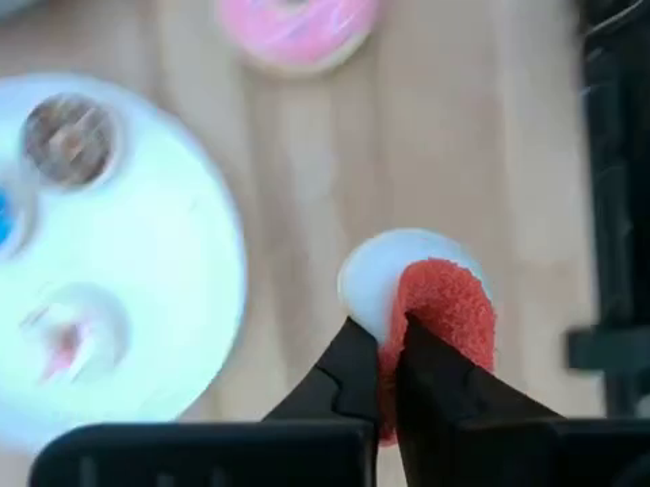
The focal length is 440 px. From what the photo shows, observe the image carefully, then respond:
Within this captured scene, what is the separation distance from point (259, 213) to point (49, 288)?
127 mm

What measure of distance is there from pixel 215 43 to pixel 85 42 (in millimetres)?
72

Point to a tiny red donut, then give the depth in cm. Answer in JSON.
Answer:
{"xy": [432, 305], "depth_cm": 9.9}

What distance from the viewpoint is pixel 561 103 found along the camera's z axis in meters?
0.25

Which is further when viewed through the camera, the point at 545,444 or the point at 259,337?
the point at 259,337

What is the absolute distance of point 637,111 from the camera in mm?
248

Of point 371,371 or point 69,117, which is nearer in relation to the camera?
point 371,371

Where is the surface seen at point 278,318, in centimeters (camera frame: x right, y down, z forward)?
(-2.8, 4.5, 26.0)

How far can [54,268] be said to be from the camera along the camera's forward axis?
0.25 m

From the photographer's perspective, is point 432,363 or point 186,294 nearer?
point 432,363

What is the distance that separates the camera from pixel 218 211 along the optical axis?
23.9 cm

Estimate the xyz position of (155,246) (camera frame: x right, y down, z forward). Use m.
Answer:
(-0.096, 0.002, 0.249)

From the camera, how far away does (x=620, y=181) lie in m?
0.26

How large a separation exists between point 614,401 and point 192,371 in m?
0.26

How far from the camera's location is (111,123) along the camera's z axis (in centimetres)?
23.4

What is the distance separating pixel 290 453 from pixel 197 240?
223 millimetres

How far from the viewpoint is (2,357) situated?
248 mm

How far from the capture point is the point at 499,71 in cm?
24.9
